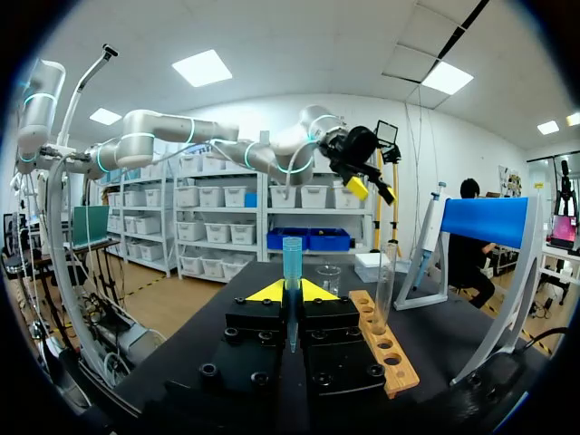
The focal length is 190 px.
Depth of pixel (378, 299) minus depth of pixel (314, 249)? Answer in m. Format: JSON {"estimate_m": -1.68}
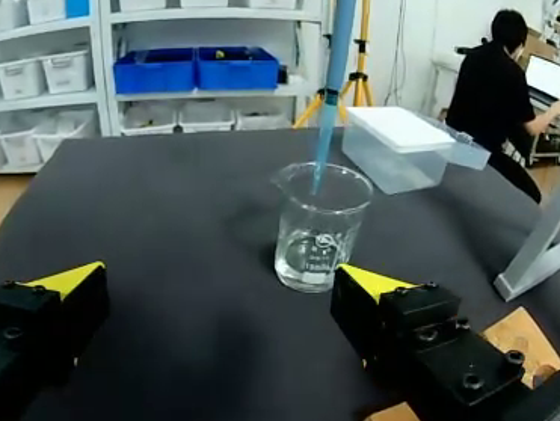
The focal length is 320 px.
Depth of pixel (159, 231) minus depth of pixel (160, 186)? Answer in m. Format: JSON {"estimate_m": -0.06}
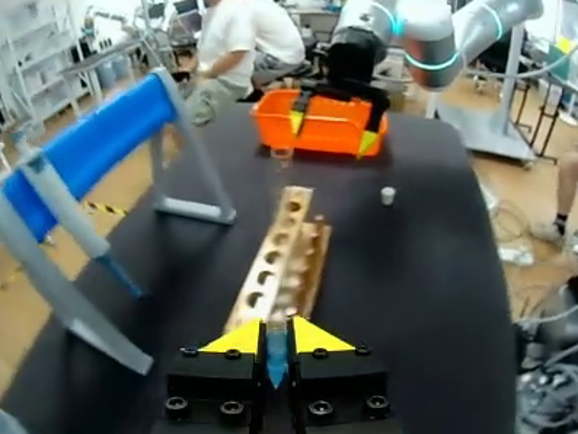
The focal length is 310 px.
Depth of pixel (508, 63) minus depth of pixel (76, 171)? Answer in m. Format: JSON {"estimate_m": 1.50}
